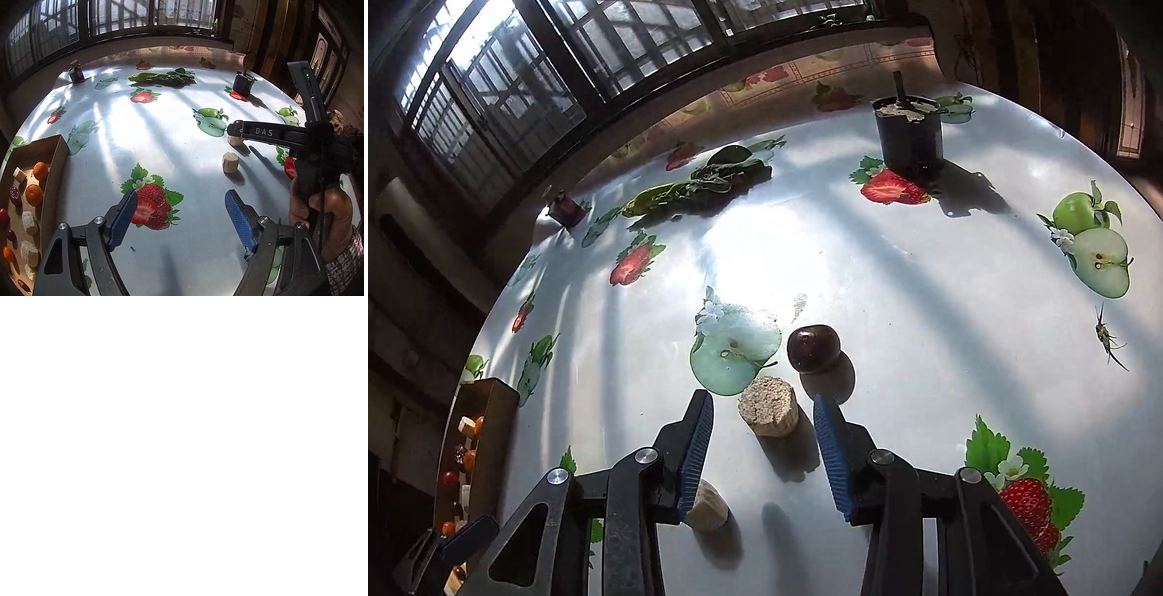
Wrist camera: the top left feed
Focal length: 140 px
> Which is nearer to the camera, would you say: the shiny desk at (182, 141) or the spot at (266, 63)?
The shiny desk at (182, 141)
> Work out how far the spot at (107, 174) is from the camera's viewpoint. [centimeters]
17.9cm
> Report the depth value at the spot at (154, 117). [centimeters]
26.1cm
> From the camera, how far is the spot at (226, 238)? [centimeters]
13.8cm
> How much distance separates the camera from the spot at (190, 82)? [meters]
0.379m
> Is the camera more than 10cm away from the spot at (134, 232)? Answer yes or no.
Yes
